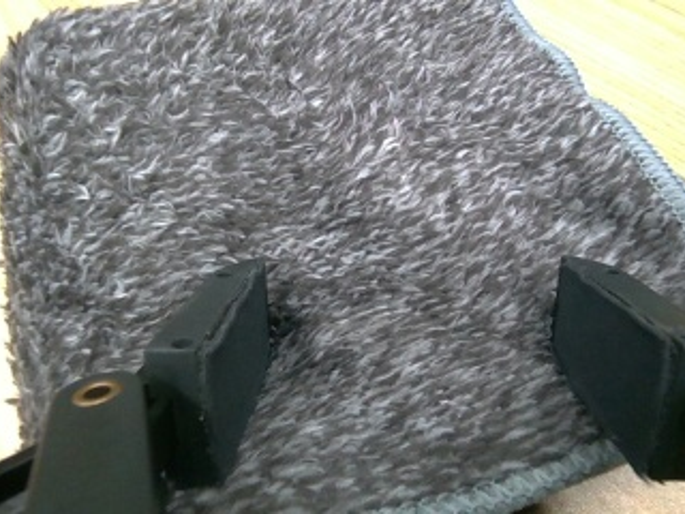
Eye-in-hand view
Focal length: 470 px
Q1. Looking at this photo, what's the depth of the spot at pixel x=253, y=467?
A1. About 8 cm.

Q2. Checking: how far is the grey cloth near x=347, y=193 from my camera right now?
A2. Maybe 10 cm.

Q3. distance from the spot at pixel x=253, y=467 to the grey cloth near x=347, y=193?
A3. roughly 6 cm

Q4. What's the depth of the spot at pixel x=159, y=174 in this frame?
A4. Depth: 11 cm.

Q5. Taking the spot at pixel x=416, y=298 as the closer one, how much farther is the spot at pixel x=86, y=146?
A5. The spot at pixel x=86, y=146 is farther by 2 cm.

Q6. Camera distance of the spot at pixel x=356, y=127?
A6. Roughly 12 cm from the viewpoint.

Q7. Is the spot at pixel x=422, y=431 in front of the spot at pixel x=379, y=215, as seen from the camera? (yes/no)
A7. yes

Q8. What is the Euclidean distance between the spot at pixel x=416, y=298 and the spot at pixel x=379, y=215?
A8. Straight line: 2 cm.

